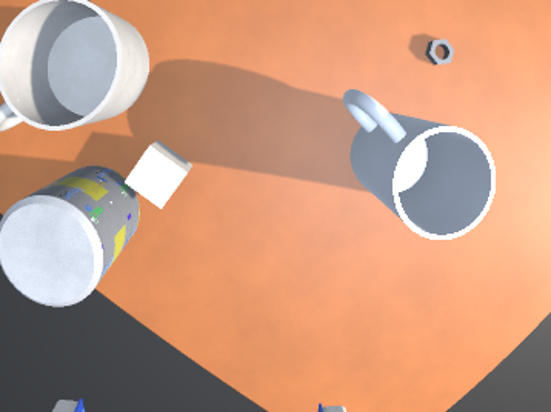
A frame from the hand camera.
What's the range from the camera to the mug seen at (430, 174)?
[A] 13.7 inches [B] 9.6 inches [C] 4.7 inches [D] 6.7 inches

[A]

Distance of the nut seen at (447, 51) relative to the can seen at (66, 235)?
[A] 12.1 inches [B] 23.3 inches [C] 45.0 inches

[A]

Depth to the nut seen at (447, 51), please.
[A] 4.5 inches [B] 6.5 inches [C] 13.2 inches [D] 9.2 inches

[C]

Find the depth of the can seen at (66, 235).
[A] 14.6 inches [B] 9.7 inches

[B]

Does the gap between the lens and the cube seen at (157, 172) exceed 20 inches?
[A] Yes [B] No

[B]

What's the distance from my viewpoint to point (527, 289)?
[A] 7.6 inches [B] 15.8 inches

[B]

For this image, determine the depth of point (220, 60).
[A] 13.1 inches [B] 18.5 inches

[A]

